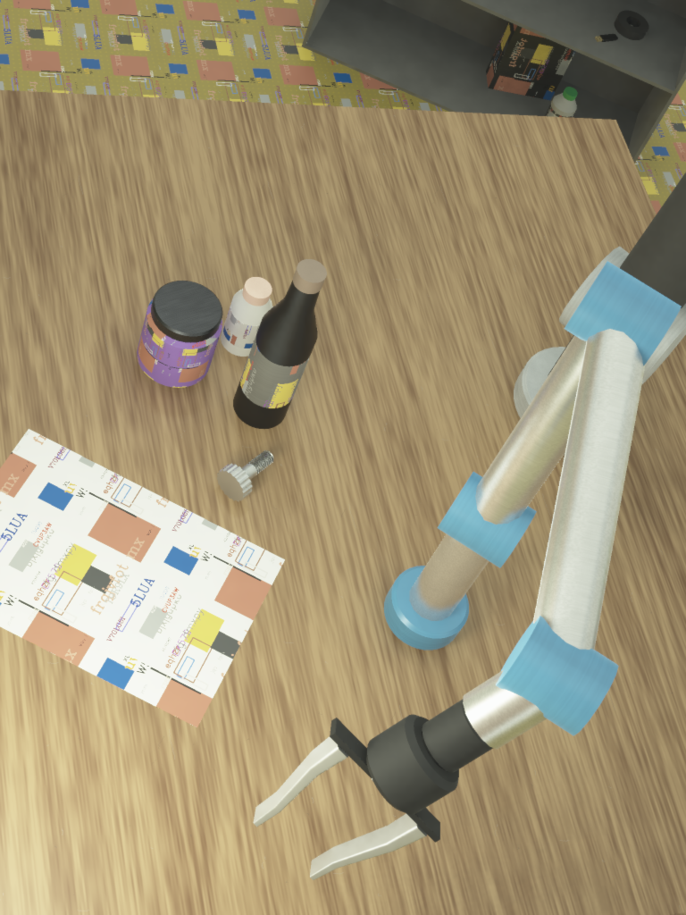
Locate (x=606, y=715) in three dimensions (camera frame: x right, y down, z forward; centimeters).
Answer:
(27.2, 26.6, 147.1)

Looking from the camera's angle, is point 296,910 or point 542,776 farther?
point 542,776

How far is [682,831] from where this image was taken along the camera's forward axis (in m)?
1.421

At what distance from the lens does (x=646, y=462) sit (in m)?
1.675

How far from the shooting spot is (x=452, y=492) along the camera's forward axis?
1574mm

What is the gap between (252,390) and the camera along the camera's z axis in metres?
1.505

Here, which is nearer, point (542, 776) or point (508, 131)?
point (542, 776)

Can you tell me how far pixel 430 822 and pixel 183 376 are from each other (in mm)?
594

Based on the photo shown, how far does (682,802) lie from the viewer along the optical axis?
4.719 ft

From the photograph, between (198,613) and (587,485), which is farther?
(198,613)

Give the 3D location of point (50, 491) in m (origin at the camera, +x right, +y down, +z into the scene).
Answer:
(-0.295, 0.034, 1.439)

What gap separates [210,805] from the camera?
130.4cm

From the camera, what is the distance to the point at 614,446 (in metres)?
1.092

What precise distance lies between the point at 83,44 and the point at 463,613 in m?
1.966

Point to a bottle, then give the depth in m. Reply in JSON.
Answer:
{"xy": [280, 351], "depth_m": 1.441}

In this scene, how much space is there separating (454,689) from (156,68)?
1958 mm

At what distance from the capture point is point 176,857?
1270 mm

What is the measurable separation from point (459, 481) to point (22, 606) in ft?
1.650
